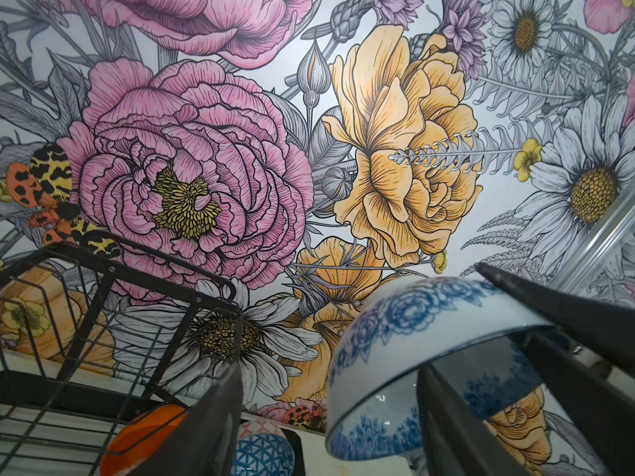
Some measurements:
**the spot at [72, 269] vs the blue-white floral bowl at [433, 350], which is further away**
the spot at [72, 269]

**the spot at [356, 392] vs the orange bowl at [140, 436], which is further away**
the orange bowl at [140, 436]

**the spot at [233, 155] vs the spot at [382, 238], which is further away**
the spot at [382, 238]

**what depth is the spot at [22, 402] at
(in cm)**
roughly 35.3 cm

